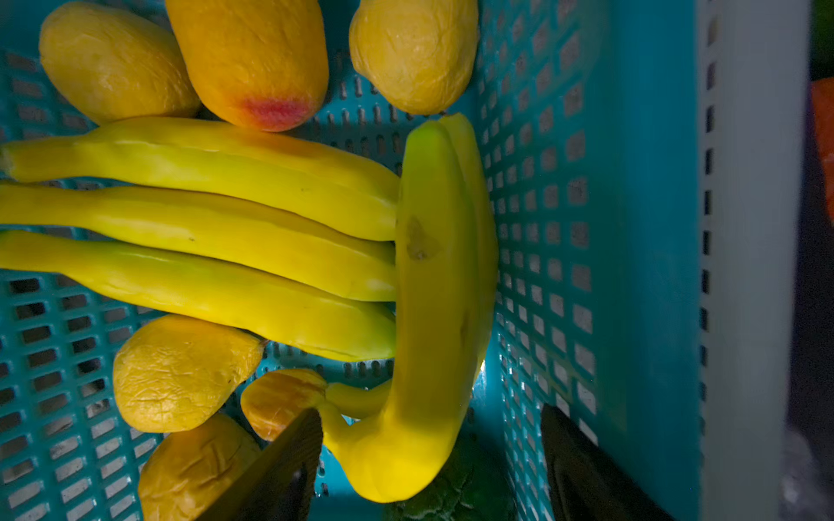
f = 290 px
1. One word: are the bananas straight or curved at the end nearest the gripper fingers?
Curved
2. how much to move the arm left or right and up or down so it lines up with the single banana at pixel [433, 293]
0 centimeters to the right and 4 centimeters up should do it.
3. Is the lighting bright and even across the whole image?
No, it's uneven, with dark areas along the right side and near the bottom.
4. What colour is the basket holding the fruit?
The basket is teal blue.
